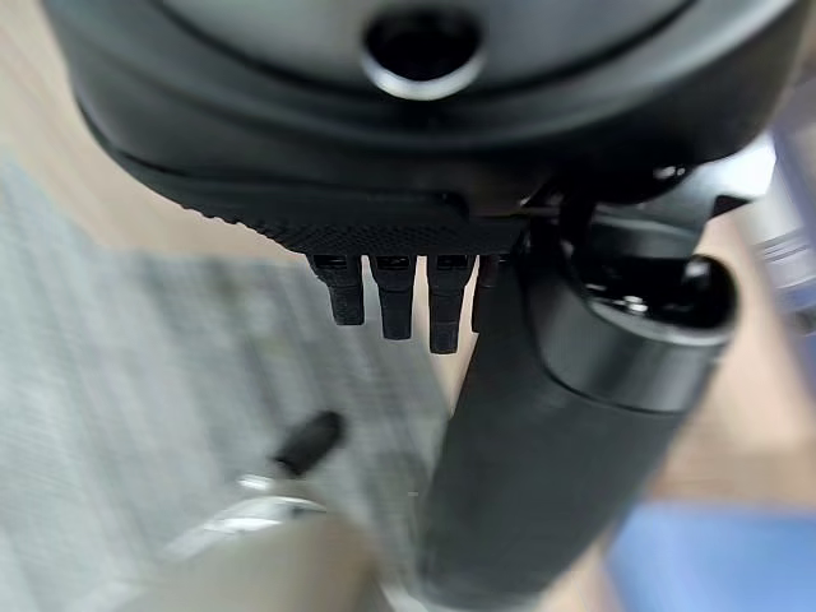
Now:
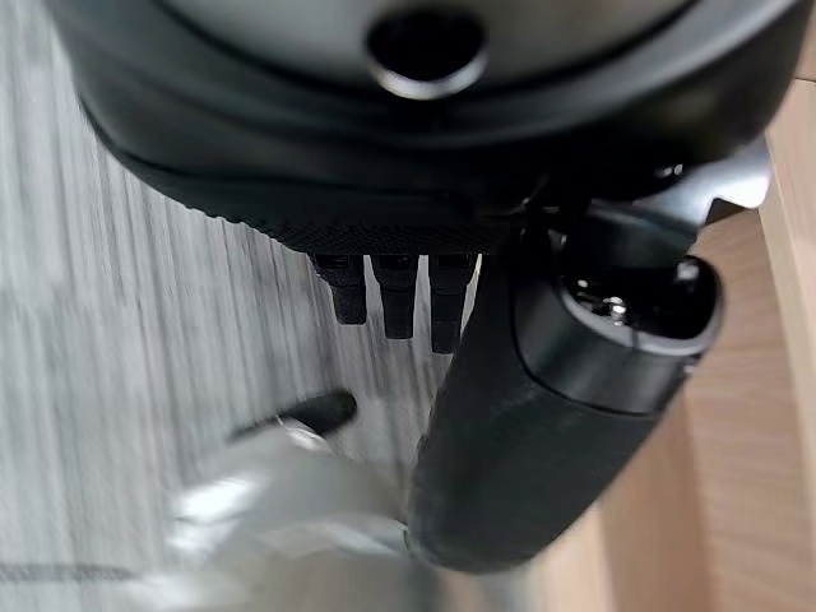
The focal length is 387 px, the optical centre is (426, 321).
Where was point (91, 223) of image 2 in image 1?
out of view
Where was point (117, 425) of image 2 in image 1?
[56, 539]
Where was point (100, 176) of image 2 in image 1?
out of view
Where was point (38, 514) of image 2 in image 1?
out of view
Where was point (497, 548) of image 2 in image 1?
on the gripper
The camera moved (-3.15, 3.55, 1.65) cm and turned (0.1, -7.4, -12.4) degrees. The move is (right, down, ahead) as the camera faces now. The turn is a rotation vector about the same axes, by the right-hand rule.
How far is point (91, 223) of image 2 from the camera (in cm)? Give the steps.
Same point in image 1: out of view, so can't triangulate
Depth by eye ≈ 51.6 cm
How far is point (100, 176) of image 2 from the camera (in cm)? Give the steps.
Same point in image 1: out of view, so can't triangulate
Depth by eye ≈ 52.2 cm
